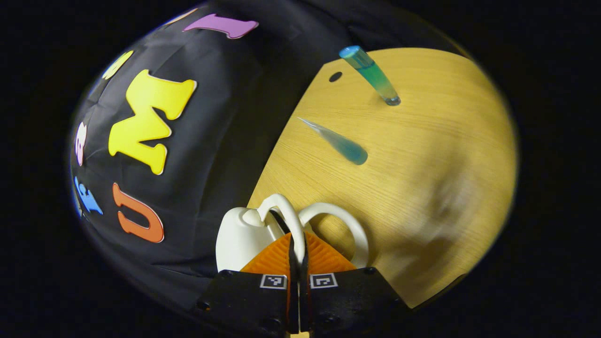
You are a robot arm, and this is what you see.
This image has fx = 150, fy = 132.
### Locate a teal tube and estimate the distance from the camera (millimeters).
x=342, y=145, 191 mm

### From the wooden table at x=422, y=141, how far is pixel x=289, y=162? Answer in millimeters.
316

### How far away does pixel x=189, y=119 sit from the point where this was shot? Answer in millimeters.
322

